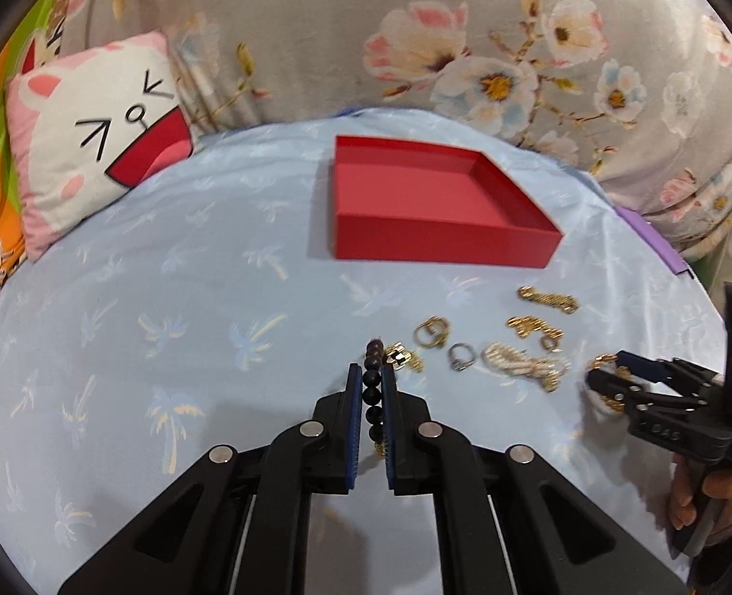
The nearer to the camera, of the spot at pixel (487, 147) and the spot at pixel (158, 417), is the spot at pixel (158, 417).
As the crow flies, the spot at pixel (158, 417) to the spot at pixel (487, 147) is 60 cm.
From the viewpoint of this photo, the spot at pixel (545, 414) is 17 cm away.
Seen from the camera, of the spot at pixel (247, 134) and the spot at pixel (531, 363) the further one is the spot at pixel (247, 134).
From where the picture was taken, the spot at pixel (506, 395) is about 18 cm away.
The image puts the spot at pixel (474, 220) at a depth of 35 cm.
